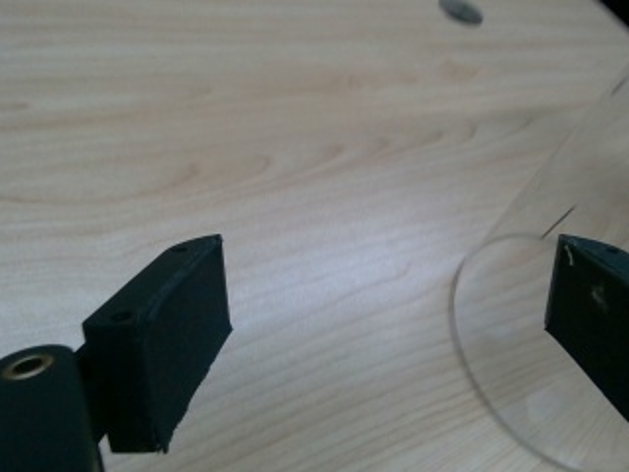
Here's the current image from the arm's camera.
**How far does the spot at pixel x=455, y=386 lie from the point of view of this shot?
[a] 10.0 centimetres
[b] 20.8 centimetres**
b

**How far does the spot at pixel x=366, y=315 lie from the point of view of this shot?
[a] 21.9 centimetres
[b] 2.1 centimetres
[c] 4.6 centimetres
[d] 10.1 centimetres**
a

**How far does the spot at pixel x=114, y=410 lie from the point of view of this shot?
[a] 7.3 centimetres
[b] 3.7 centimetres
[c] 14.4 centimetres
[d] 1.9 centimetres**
a

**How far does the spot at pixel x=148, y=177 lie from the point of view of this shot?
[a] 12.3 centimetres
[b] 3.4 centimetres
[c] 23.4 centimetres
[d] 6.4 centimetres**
c

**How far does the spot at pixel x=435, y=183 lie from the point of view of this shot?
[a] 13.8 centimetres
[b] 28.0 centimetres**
b

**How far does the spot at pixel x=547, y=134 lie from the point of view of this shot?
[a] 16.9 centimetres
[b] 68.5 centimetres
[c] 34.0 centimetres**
c

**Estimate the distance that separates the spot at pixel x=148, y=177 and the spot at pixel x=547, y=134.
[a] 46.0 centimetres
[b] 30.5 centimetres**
b

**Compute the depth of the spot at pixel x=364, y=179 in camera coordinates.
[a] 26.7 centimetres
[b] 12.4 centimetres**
a

